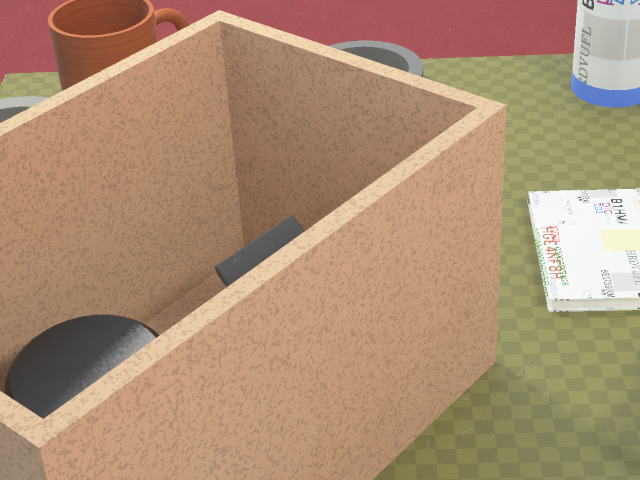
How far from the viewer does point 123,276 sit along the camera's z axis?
0.726m

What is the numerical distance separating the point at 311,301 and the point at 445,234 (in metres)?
0.104

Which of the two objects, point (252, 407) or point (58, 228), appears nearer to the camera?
point (252, 407)

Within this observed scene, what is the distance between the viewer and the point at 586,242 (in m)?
0.789

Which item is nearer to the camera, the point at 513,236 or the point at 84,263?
the point at 84,263

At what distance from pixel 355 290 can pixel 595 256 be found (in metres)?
0.264

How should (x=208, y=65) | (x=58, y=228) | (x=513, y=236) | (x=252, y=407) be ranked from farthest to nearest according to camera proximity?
(x=513, y=236), (x=208, y=65), (x=58, y=228), (x=252, y=407)

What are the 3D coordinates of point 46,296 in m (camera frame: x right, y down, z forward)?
(-0.152, 0.031, 0.682)

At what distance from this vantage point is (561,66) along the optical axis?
1.005 metres

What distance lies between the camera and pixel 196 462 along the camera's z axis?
0.514 m

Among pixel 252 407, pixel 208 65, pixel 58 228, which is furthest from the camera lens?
pixel 208 65

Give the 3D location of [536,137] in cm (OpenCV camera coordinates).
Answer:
(16.1, -7.6, 91.7)

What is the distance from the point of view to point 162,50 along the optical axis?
0.686 m

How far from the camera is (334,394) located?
58.3cm

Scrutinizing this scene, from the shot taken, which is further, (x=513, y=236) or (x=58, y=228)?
(x=513, y=236)

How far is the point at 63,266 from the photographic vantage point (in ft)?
2.245

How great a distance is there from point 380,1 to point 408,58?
1791 millimetres

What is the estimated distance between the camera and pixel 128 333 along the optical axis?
637 millimetres

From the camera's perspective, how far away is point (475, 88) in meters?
0.983

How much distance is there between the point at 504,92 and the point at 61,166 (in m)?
0.434

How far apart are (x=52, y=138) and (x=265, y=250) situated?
0.417ft

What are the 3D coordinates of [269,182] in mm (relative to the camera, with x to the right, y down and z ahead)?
(-31, -35, 757)

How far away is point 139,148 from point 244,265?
0.097m
